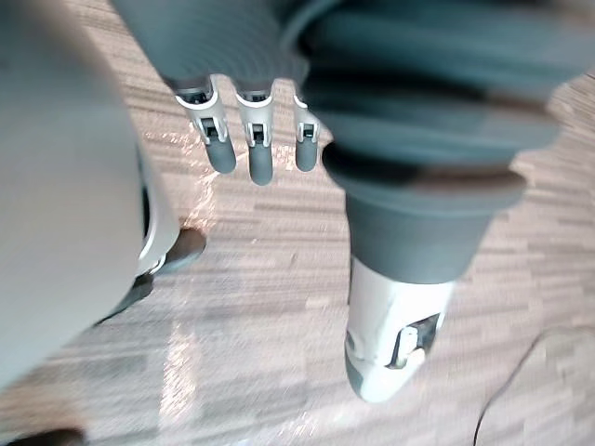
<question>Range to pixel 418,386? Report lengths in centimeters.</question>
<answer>I'd estimate 74.4 cm.</answer>
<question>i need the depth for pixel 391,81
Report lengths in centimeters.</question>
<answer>Somewhere near 4.8 cm.</answer>
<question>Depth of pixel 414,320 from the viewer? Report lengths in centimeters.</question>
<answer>That's 7.6 cm.</answer>
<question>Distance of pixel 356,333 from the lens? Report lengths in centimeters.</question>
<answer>8.7 cm or so.</answer>
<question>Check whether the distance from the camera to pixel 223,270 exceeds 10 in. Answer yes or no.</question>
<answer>yes</answer>
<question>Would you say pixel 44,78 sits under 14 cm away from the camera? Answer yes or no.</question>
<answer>yes</answer>
